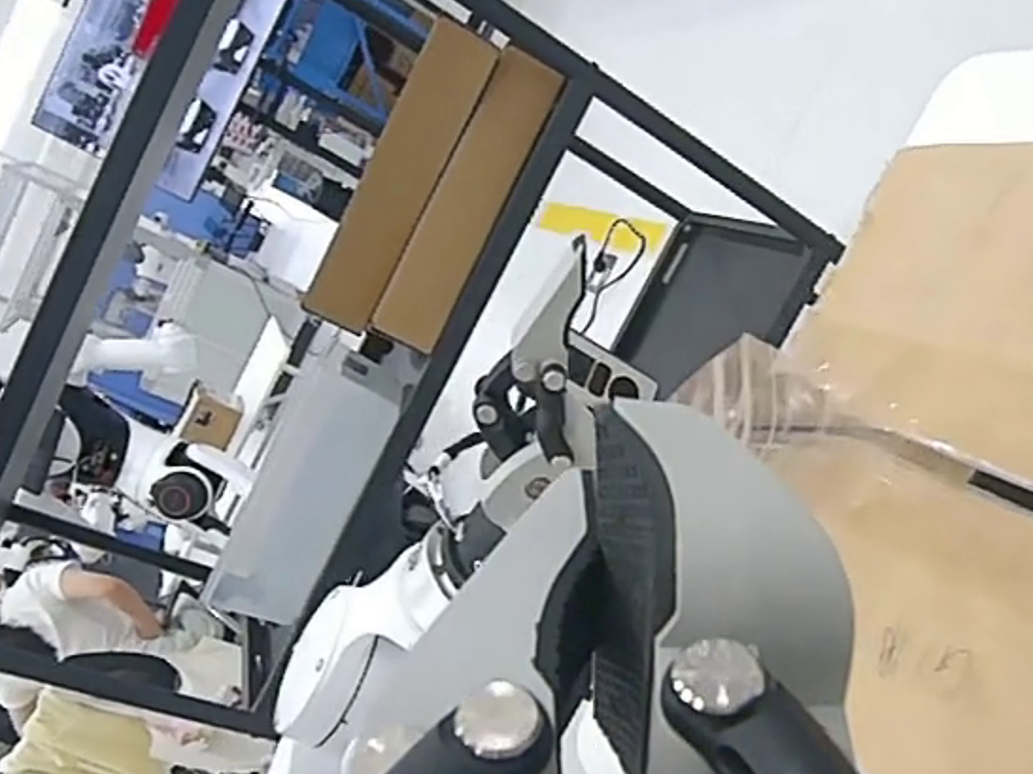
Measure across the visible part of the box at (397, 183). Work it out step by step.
Actual size ≈ 29.4 cm
Endpoints: (330, 321), (471, 33)
Size in pixels = √((471 − 330)² + (321 − 33)²) = 321 px
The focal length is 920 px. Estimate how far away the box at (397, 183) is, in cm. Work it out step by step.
Distance from the camera = focal length × actual size / size in pixels = 920 × 29.4 / 321 = 84.3 cm
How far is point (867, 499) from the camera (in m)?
0.322
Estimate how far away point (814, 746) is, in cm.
7.8
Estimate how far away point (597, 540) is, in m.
0.112
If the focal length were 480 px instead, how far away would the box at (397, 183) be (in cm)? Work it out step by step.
Distance from the camera = focal length × actual size / size in pixels = 480 × 29.4 / 321 = 44.0 cm
